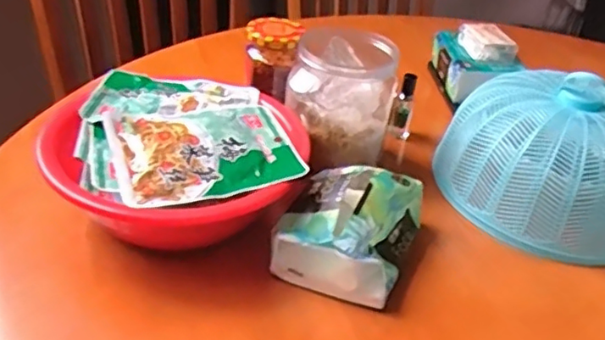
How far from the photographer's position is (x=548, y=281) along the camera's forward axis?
0.557 metres

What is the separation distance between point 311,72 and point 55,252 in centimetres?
29.5

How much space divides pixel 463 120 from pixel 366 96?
0.128 metres

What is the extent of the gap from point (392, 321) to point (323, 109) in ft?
0.729

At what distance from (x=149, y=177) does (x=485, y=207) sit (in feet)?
1.060

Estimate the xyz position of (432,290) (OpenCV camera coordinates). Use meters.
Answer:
(0.111, 0.103, 0.521)

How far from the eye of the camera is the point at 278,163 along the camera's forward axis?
0.529 metres

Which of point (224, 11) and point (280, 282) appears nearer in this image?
point (280, 282)

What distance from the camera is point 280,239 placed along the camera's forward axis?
0.499 m

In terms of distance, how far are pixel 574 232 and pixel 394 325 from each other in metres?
0.206

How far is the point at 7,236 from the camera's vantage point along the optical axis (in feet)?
1.775

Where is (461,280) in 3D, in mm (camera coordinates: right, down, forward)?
(140, 97, 536)

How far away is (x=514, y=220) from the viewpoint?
58.3 centimetres

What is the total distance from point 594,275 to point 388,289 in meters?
0.220

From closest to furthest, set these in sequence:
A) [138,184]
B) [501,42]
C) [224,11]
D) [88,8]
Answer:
[138,184], [501,42], [88,8], [224,11]

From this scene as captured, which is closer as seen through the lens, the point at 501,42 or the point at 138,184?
the point at 138,184

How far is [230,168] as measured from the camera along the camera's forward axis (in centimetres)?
51.9

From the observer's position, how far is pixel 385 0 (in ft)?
4.733

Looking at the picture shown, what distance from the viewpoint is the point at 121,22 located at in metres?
1.183

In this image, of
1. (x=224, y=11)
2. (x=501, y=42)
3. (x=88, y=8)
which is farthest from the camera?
(x=224, y=11)

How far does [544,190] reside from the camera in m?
0.563

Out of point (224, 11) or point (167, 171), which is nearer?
point (167, 171)

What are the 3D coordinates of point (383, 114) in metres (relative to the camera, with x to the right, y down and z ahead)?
(0.083, -0.057, 0.622)
